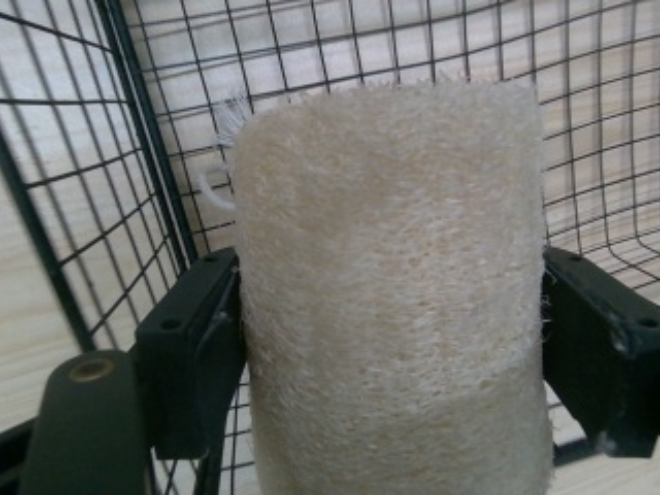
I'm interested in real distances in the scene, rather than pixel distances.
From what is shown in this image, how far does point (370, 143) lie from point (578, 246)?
15.7 cm

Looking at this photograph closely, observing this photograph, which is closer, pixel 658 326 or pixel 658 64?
pixel 658 326

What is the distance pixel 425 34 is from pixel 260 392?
0.426 feet

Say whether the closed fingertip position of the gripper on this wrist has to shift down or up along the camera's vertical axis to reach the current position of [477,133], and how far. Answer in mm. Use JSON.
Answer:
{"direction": "up", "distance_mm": 24}

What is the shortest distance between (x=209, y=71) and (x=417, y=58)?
70mm

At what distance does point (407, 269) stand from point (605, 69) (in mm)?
153

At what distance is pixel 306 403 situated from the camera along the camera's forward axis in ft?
0.242

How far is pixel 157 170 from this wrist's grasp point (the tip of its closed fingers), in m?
0.085

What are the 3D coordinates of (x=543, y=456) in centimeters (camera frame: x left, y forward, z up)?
(-3.8, 7.8, -3.7)

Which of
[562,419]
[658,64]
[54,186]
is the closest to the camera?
[54,186]

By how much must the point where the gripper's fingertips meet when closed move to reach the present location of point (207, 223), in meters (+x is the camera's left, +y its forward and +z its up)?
(0.056, 0.044, 0.016)

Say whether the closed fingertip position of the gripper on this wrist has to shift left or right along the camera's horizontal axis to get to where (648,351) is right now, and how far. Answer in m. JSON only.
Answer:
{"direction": "right", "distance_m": 0.034}

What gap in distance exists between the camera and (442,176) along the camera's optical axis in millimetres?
63

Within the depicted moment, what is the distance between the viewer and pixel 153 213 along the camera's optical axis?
0.153 metres

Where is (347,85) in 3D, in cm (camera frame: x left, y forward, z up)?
(-0.6, 15.3, 5.5)

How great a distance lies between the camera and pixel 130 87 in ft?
0.456

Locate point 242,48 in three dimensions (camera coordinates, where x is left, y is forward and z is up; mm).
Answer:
(28, 144, 64)

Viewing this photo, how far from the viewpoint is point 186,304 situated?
75mm

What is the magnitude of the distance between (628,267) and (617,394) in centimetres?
15.1

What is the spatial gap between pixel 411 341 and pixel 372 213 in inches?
0.79

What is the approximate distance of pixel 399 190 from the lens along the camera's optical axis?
0.063m

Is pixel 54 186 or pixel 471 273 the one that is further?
pixel 54 186

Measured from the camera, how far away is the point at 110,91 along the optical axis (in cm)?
14.1

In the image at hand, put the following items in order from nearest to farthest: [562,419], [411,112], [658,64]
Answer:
[411,112] < [658,64] < [562,419]

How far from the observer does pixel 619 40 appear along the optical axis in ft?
0.530

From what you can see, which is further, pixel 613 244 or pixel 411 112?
pixel 613 244

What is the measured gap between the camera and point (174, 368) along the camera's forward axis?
6.8cm
